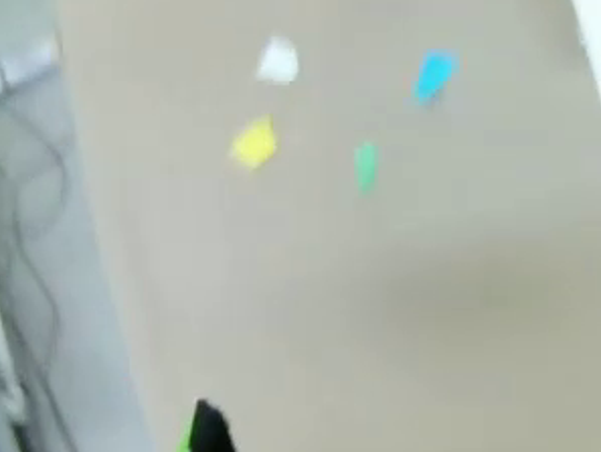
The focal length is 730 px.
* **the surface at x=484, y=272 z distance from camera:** 15.0 in.
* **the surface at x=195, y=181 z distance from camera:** 17.9 in.
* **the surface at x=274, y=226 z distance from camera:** 17.1 in.
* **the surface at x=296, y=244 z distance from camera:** 16.9 in.
